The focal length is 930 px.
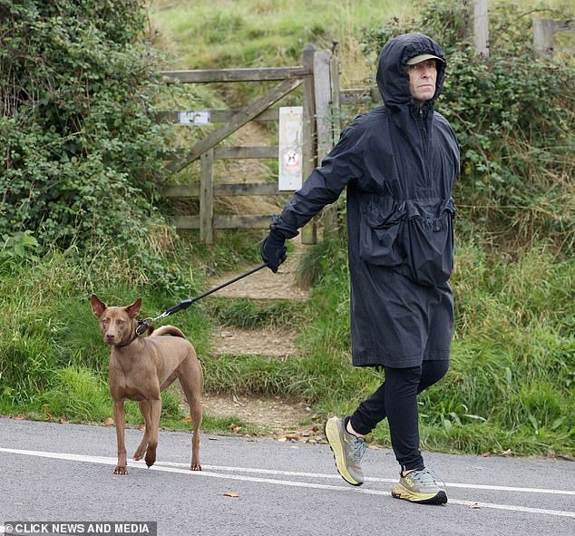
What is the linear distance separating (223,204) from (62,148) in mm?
2178

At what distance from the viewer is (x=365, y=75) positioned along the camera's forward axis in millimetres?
12211

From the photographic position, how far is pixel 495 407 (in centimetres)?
753

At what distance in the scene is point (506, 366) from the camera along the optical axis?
308 inches

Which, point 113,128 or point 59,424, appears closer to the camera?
point 59,424

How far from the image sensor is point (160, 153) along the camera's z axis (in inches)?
422

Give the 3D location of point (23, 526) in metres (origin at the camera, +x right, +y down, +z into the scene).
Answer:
(-1.17, 1.14, 4.10)

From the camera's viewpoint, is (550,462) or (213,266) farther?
(213,266)

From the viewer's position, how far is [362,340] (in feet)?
16.0

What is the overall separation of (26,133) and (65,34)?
1.19 m

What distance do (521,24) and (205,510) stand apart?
27.1ft

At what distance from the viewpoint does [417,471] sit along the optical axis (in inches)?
192

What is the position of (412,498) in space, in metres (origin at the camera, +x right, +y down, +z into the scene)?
(0.65, 1.21, 4.85)

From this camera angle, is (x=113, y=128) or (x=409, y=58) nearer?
(x=409, y=58)

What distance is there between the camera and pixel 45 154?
32.5 feet

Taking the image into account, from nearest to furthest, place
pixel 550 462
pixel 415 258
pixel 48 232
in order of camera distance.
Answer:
1. pixel 415 258
2. pixel 550 462
3. pixel 48 232

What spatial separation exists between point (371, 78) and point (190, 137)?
8.58 feet

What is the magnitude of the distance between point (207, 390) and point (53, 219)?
2.65 m

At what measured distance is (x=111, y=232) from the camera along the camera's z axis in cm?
942

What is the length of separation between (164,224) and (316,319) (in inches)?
85.6

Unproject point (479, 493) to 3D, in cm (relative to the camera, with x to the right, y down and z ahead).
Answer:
(112, 132, 541)

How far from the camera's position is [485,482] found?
586 centimetres

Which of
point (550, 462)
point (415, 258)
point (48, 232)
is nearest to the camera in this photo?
point (415, 258)
